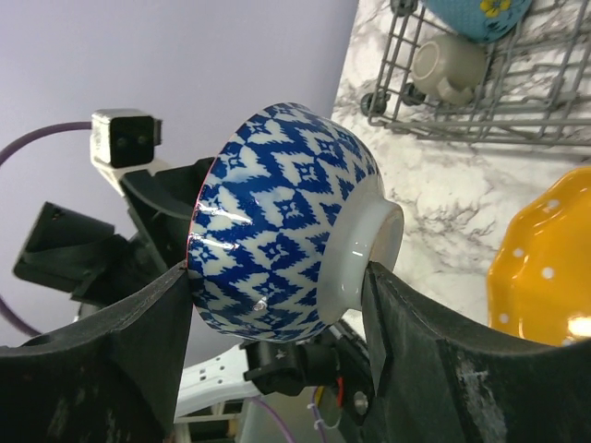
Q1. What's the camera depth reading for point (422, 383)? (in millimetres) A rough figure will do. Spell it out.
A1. Eighty-nine millimetres

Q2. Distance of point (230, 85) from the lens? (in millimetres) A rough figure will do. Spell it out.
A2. Six hundred eighty millimetres

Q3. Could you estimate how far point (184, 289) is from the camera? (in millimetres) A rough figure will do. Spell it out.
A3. One hundred thirty-one millimetres

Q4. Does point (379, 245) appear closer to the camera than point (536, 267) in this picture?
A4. Yep

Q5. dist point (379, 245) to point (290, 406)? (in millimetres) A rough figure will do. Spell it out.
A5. Six hundred forty millimetres

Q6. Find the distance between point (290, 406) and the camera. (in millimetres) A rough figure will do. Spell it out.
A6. Six hundred eighty-eight millimetres

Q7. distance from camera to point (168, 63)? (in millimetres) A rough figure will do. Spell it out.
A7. Six hundred thirty-four millimetres

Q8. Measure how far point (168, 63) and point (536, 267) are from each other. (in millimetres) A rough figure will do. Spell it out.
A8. Six hundred thirty-two millimetres

